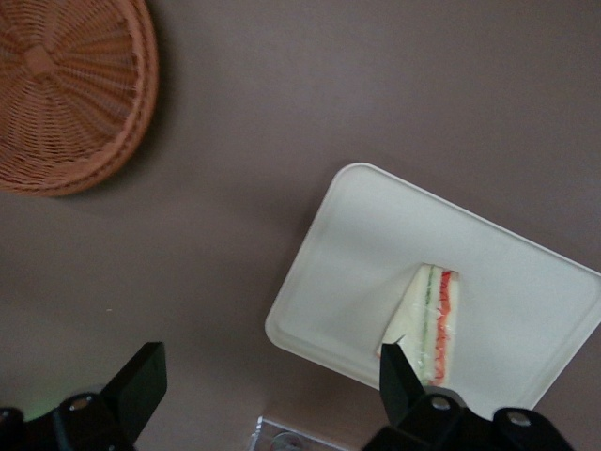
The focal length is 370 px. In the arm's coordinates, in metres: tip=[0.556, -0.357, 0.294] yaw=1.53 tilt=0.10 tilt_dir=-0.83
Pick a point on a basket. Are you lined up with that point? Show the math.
Basket: at (80, 61)
Going straight down, the gripper lands at: (308, 217)
Offset right in the image ≈ -0.252 m
Offset up in the image ≈ 0.179 m
Image right, in the arm's axes = (cos(yaw), sin(yaw)) = (cos(1.53), sin(1.53)) = (0.041, 0.999)
Image up, in the arm's axes = (-sin(yaw), cos(yaw)) = (-0.999, 0.041)
Move = offset right × image right + offset up × image up = -0.252 × (0.041, 0.999) + 0.179 × (-0.999, 0.041) = (-0.189, -0.244) m
Target = tip + move = (0.556, -0.357) + (-0.189, -0.244) = (0.367, -0.601) m
Distance to move = √((-0.189)² + (-0.244)²) = 0.309 m
Lined up (within 0.02 m)? 0.309 ≥ 0.02, so no
